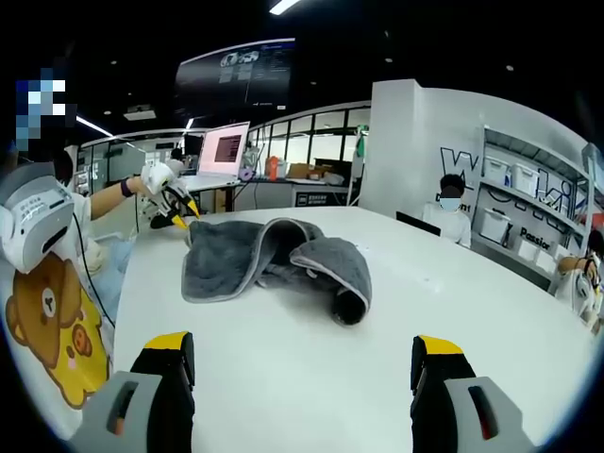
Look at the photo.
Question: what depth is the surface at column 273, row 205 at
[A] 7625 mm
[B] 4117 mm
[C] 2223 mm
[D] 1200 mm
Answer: C

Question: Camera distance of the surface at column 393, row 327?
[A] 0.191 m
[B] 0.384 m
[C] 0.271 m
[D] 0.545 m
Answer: C

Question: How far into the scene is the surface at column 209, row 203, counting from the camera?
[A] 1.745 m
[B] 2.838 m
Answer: B

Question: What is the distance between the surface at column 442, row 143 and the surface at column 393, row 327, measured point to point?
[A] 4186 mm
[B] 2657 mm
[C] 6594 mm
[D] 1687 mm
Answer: B

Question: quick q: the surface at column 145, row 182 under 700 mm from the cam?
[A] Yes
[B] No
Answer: A

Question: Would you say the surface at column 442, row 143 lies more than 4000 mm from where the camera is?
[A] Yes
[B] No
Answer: B

